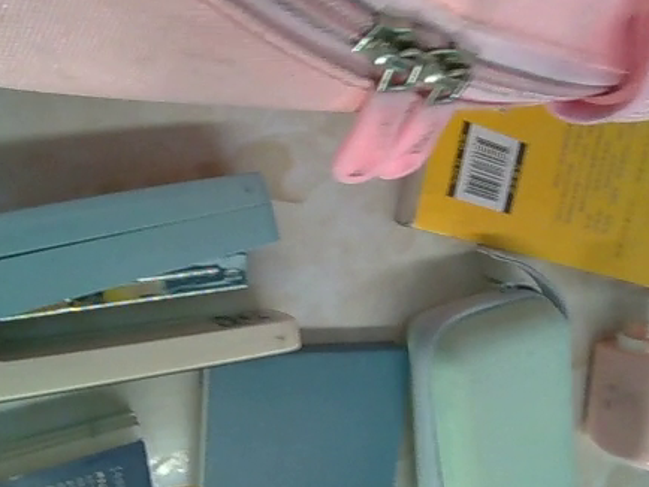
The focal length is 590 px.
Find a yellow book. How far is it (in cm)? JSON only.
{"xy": [568, 166], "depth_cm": 29.1}
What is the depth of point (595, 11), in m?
0.14
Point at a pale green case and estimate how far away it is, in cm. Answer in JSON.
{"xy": [495, 436], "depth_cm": 25.8}
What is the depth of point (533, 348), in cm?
25.8
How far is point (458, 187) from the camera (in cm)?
26.4
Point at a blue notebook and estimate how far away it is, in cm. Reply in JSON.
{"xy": [299, 481], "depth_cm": 25.7}
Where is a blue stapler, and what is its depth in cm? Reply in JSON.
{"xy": [74, 289], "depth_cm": 18.1}
